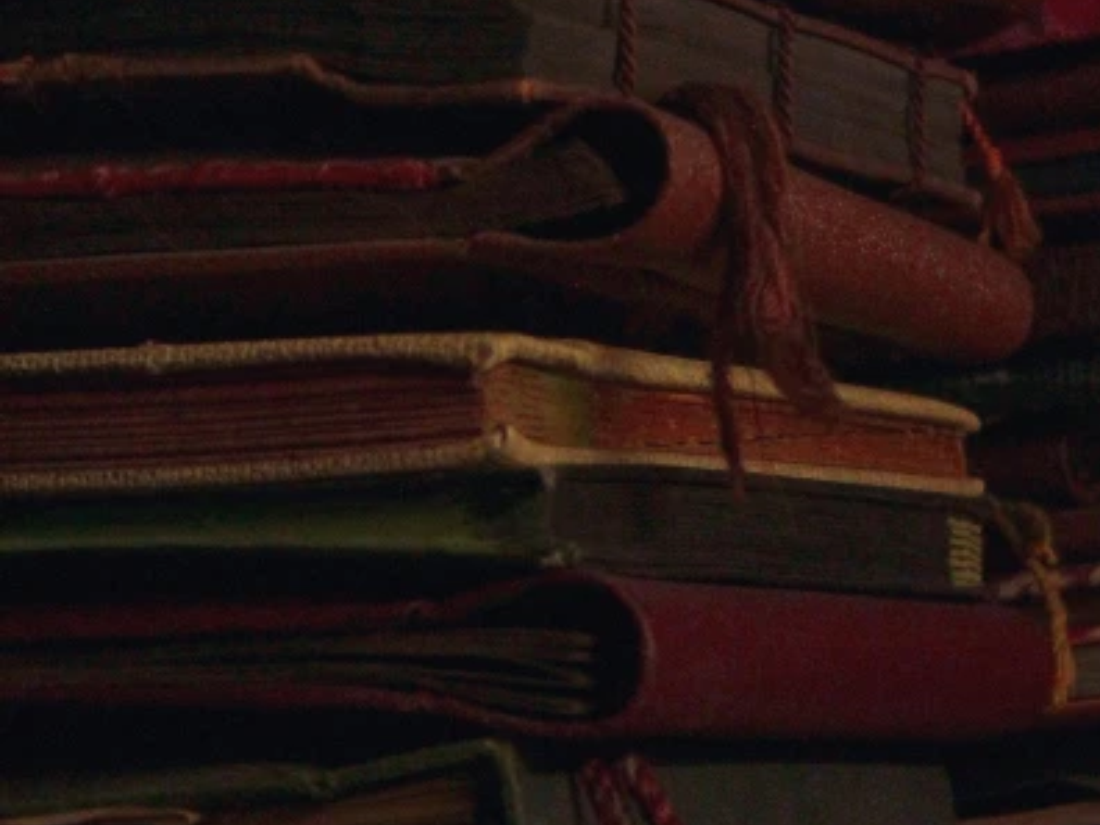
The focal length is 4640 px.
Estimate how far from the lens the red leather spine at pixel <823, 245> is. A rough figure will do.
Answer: Approximately 170 cm
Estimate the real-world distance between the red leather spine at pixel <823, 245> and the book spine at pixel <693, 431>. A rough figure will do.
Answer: Approximately 9 cm
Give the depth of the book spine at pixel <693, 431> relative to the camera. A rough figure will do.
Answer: Approximately 169 cm
